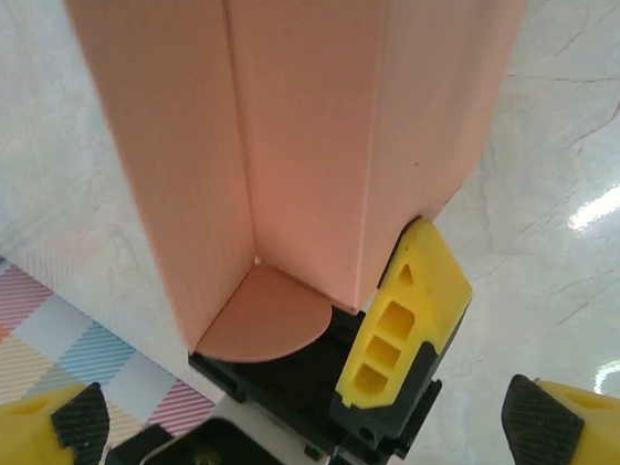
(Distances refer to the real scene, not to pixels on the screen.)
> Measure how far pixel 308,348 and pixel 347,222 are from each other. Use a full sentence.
The actual distance between pixel 308,348 and pixel 347,222 is close to 0.097 m.
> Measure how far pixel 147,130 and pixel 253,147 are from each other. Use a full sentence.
The actual distance between pixel 147,130 and pixel 253,147 is close to 0.032 m.
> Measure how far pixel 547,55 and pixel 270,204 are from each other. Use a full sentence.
The actual distance between pixel 547,55 and pixel 270,204 is close to 0.127 m.
